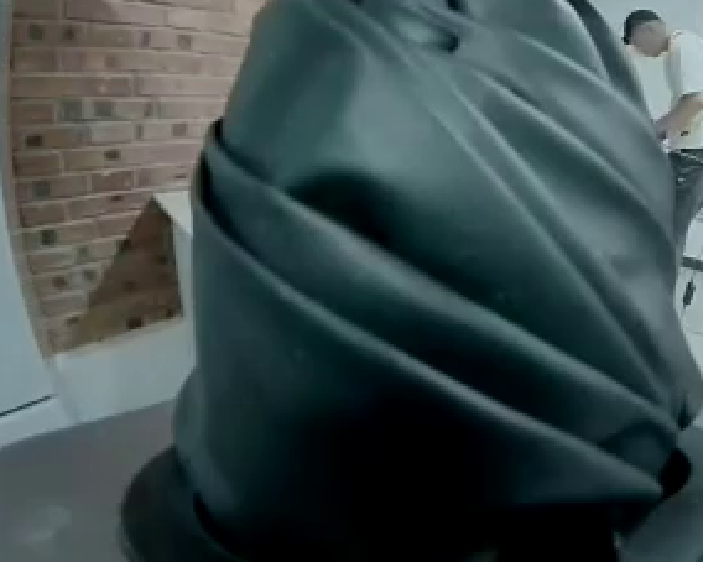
Is it pixel <370, 122> or pixel <226, 53> that's closer to the camera? Answer: pixel <370, 122>
From pixel <110, 318>, how far is the umbrella at <429, 221>? Measure in centimeters. A rough figure will do. Answer: 118
For this image, determine the depth of the umbrella at <429, 221>. Measure in centimeters. A rough figure will do. Answer: 7
does pixel <471, 352> sit closer to the lens than pixel <110, 318> does
Reply YES or NO. Answer: YES.
